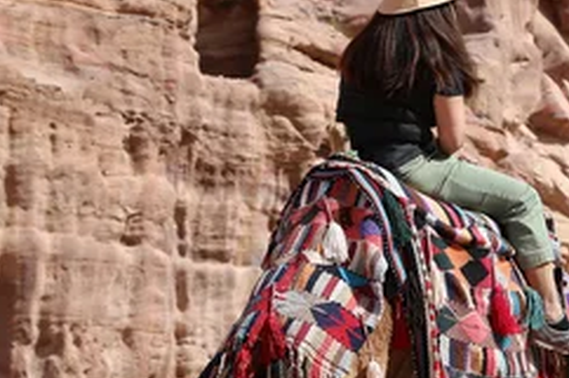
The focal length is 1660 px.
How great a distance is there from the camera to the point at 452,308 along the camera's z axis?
6.33 metres

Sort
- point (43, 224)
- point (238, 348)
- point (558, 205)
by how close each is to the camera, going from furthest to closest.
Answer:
point (558, 205)
point (43, 224)
point (238, 348)

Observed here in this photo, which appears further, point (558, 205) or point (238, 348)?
point (558, 205)

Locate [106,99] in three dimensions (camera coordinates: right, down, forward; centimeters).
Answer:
(-180, -91, 1700)

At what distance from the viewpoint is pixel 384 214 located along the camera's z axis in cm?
622

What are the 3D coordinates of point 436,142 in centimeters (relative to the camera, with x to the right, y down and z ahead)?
(62, -19, 671)

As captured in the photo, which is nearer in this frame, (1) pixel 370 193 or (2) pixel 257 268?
(1) pixel 370 193

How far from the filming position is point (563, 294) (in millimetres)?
7061

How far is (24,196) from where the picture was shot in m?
16.4

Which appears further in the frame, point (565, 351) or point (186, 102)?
point (186, 102)

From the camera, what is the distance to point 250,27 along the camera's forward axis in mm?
19244

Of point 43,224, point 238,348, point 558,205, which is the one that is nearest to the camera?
point 238,348

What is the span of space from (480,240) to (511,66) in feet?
55.0

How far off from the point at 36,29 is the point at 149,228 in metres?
2.37

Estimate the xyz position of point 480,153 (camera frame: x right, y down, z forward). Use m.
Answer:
(2.56, -0.46, 21.50)

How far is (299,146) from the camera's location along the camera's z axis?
18.5 meters

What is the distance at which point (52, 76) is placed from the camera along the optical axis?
54.7ft

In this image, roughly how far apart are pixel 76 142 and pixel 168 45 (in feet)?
5.10

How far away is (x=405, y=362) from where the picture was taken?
641 cm

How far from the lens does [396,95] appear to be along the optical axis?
6.59 metres

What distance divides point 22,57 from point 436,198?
34.8 feet

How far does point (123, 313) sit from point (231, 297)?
4.67ft

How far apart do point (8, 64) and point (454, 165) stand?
10383 millimetres
